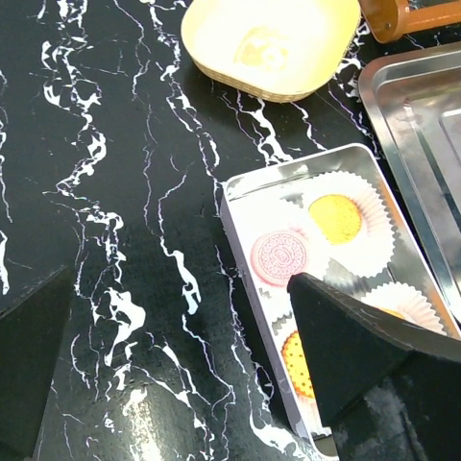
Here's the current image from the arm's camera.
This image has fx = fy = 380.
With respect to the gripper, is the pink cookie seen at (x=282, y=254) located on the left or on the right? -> right
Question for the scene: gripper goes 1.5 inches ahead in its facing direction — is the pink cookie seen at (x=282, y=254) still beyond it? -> Yes
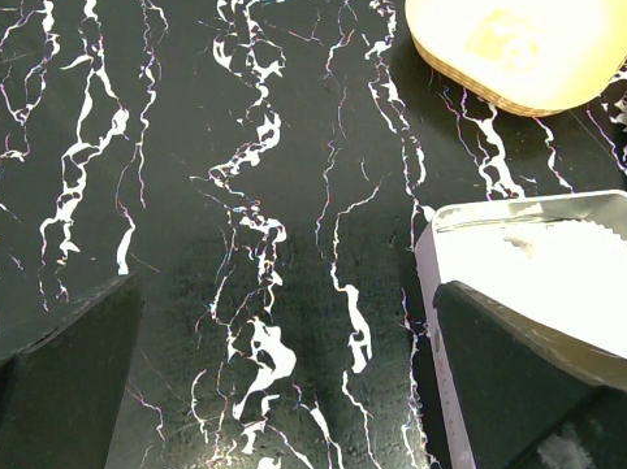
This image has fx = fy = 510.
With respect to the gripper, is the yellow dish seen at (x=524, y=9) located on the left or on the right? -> right
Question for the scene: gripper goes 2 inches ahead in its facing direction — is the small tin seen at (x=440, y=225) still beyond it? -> Yes
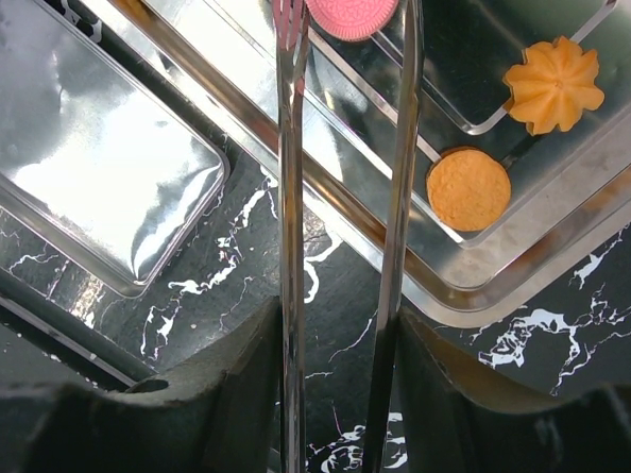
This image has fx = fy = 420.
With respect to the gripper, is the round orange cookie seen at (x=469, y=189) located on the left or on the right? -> right
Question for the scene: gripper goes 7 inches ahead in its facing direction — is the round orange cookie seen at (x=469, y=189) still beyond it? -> No
